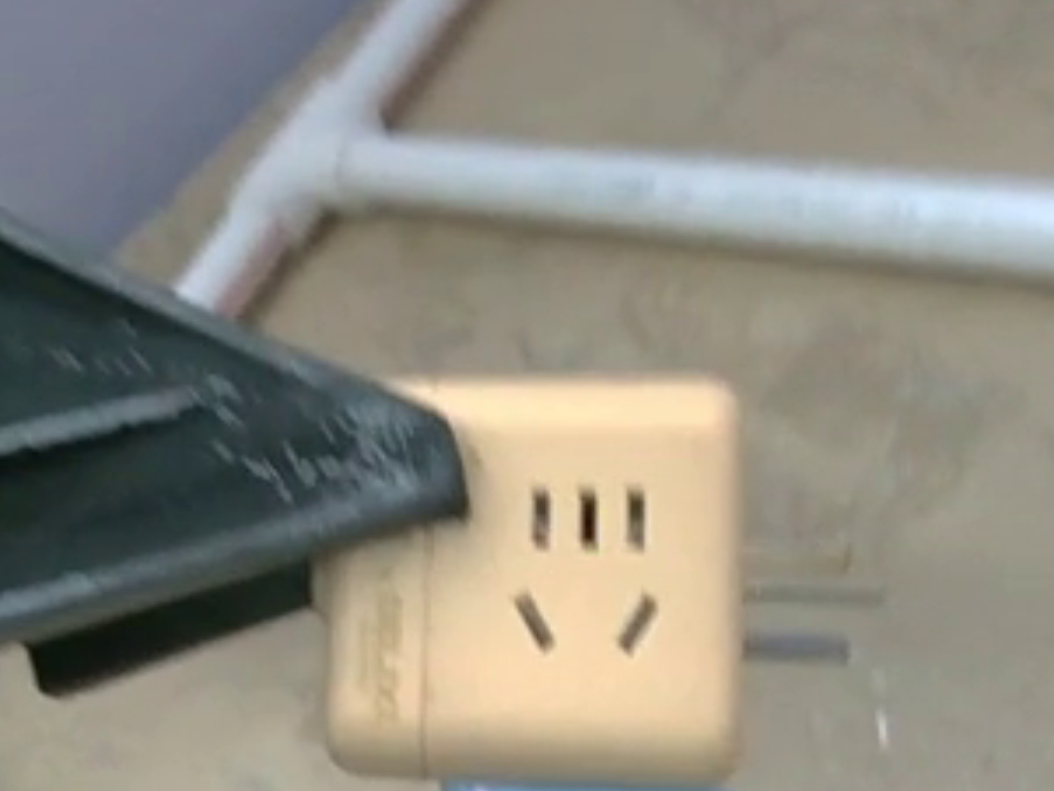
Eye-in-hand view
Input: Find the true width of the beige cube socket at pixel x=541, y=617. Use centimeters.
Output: about 5.7 cm
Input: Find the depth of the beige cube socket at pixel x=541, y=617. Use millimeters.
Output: about 206 mm
